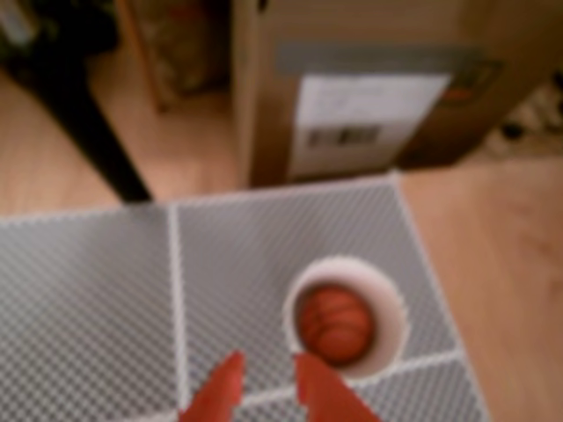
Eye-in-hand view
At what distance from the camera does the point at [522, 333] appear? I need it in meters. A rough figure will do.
Its depth is about 0.34 m.

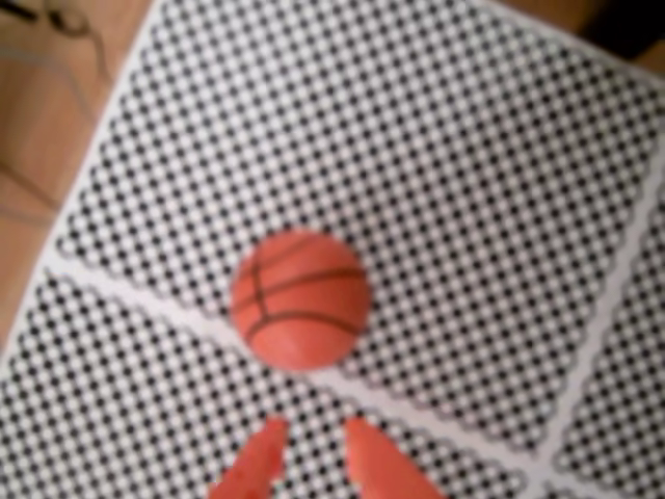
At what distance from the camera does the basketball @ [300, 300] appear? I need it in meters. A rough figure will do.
Its depth is about 0.12 m.

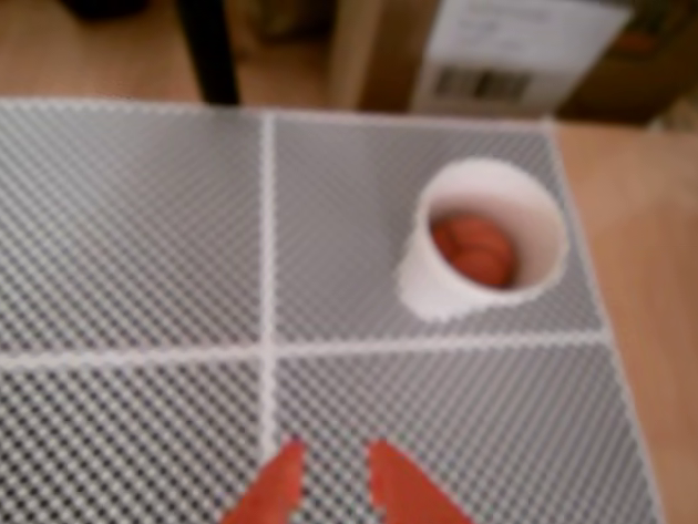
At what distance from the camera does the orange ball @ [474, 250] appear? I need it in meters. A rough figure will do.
Its depth is about 0.25 m.

